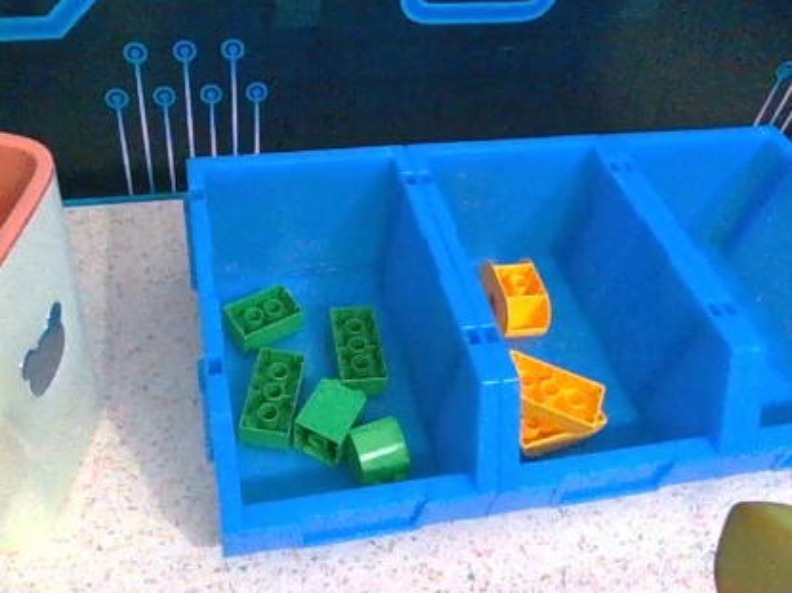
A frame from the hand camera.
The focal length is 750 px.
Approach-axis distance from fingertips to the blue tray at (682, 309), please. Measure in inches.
13.2 in along the approach axis.
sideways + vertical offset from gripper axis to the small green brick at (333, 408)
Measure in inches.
The alignment correction needed for the small green brick at (333, 408) in the gripper's own frame is 0.3 in to the left and 8.5 in down.
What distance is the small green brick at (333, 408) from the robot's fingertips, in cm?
About 37.4 cm from the small green brick at (333, 408).
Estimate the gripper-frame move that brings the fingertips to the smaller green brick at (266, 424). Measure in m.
In the end effector's own frame, reaching the smaller green brick at (266, 424) takes a move of 0.050 m to the left, 0.226 m down and 0.304 m forward.
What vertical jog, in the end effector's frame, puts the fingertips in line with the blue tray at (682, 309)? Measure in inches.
For the arm to point straight at the blue tray at (682, 309), its up/down shift in the gripper's own frame is 6.2 in down.
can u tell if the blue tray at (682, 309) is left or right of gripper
Confirmed: right.
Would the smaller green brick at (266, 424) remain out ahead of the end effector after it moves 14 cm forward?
yep
